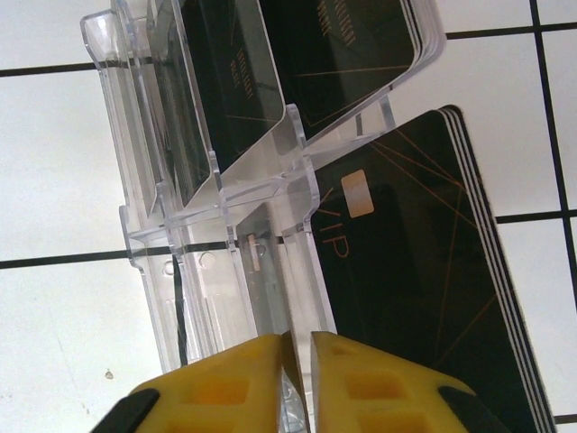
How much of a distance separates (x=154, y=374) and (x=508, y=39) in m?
0.253

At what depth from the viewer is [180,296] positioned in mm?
177

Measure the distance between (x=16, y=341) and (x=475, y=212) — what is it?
21.0cm

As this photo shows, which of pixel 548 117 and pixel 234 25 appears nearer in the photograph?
pixel 234 25

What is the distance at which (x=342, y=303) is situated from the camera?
10.3cm

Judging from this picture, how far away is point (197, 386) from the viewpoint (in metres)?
0.068

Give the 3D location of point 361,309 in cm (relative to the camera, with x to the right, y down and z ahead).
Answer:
(2.0, 2.4, 9.7)

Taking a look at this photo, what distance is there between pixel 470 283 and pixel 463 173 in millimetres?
22

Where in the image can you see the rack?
[208,181]

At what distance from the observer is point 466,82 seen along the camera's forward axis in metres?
0.187

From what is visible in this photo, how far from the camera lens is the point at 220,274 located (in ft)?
0.583

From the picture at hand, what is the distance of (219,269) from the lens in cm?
17.8

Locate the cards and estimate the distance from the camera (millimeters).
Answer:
(425, 271), 79 millimeters

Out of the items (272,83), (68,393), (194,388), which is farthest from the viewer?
(68,393)

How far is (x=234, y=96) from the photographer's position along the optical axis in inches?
4.32

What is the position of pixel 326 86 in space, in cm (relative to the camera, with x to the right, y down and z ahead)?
(1.0, -3.4, 9.0)

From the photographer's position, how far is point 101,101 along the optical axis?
185 mm

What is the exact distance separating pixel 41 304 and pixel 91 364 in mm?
39

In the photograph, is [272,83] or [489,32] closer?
[272,83]
